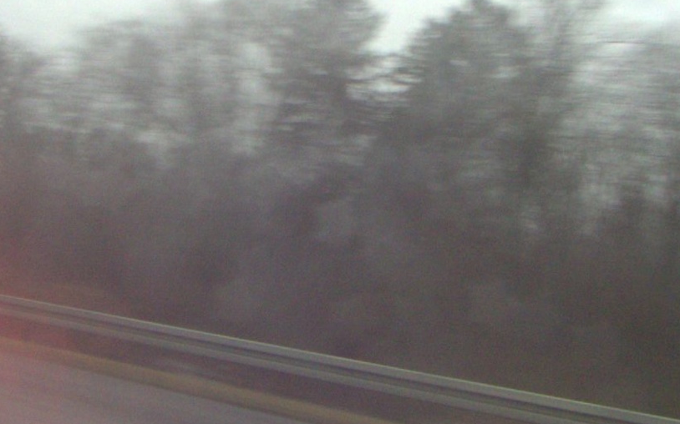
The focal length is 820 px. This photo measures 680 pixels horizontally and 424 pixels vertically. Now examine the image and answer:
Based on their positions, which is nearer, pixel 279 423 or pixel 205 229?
pixel 279 423

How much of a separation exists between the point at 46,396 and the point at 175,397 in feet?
16.6

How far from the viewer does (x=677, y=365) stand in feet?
40.4

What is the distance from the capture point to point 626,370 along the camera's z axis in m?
13.0

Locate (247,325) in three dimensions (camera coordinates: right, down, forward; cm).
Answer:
(-177, 210, 1556)

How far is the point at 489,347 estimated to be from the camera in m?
13.8

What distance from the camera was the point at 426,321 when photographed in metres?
14.6

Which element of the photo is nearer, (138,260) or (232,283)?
(232,283)

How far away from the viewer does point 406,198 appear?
2849 centimetres

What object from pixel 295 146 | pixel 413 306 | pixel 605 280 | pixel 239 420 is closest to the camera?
pixel 239 420

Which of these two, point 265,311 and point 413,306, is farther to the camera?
point 265,311

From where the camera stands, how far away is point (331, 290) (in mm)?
14923

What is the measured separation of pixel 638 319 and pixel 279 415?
20.0 feet

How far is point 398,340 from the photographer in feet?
47.3

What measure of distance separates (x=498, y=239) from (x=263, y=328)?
12458 millimetres

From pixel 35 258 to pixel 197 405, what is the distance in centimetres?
507

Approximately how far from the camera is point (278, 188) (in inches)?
1139

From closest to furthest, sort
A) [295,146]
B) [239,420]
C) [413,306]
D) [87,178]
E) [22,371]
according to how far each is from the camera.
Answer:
[22,371], [239,420], [413,306], [295,146], [87,178]

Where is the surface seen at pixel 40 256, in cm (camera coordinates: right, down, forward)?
(-191, 27, 510)

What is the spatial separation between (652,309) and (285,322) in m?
6.21

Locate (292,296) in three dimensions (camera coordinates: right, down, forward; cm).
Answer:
(-91, 155, 1558)

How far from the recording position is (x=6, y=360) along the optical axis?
482cm

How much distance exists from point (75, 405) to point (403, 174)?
79.1 ft
